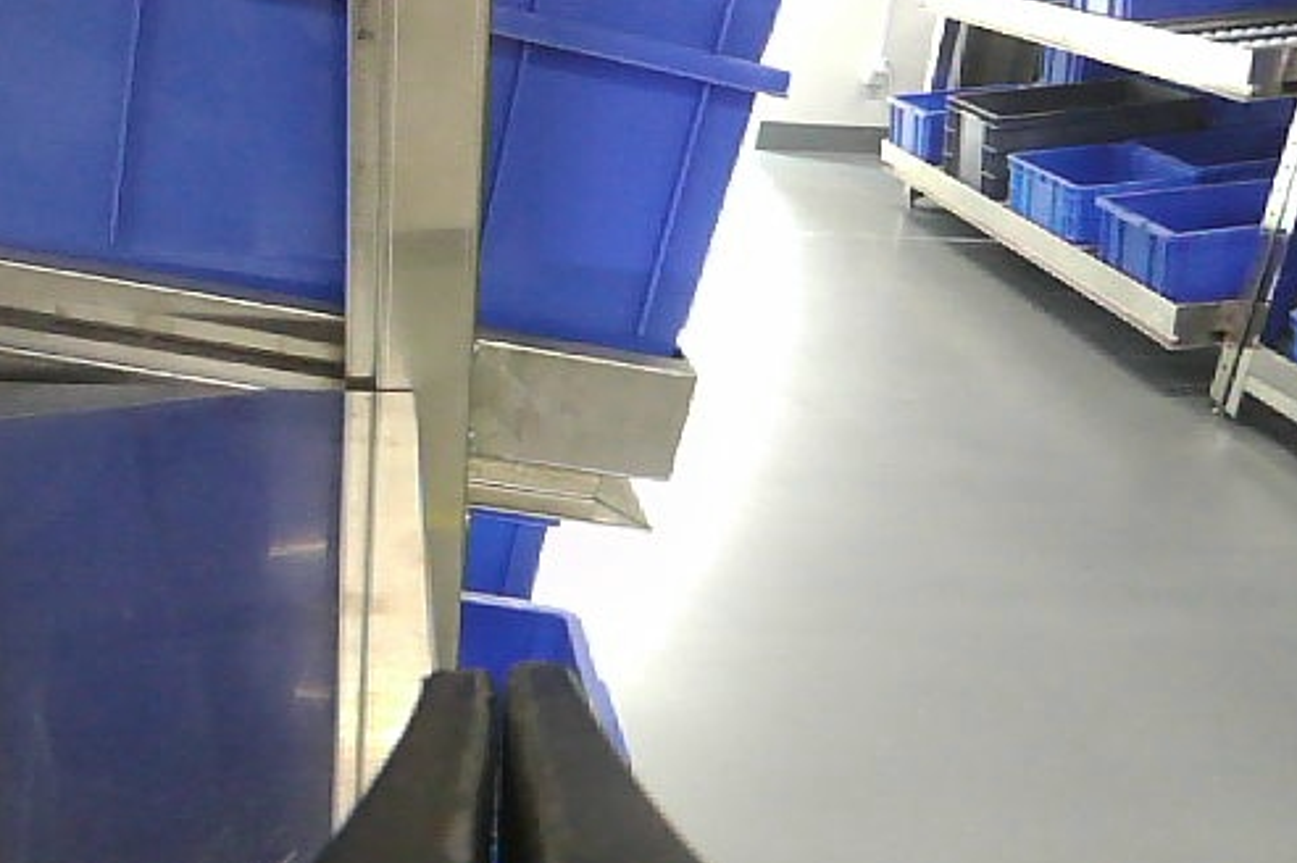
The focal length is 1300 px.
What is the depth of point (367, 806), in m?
0.089
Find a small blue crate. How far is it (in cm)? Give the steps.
Pixel: (1190, 243)
Opposite edges: (1101, 242), (1264, 242)
Size in pixels = 1264 - 1101 = 163 px
Actual size ≈ 35.6 cm
Distance = focal length · actual size / size in pixels = 1300 · 35.6 / 163 = 283.9 cm
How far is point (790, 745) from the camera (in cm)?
170.3
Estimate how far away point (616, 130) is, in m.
0.703
